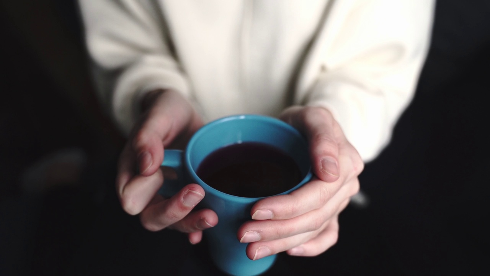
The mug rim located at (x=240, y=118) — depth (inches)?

Around 12.6 inches.

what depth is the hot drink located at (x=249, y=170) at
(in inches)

Around 12.7 inches.

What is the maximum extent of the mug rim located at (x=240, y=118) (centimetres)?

Around 8.1 centimetres.

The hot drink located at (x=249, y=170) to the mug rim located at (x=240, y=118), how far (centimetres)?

Around 3.8 centimetres.

